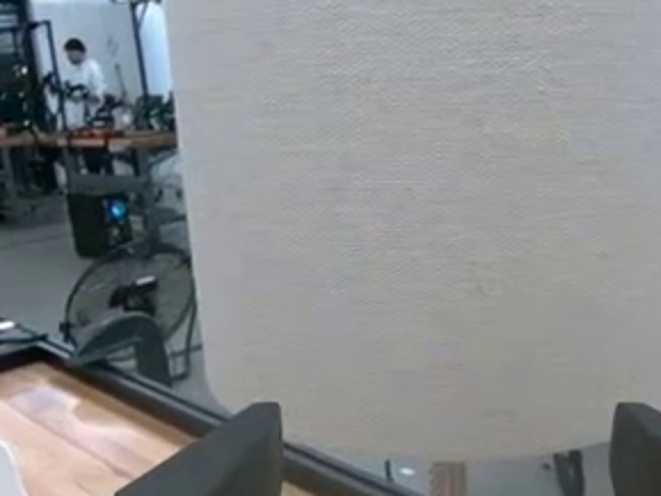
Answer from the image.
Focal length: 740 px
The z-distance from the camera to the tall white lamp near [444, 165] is 179 mm.
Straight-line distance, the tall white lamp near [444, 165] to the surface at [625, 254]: 50 mm.
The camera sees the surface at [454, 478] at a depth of 235 mm.
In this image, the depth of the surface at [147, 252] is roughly 3369 mm.
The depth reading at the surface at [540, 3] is 170 mm.
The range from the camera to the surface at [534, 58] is 172 mm.
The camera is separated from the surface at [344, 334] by 192 mm.
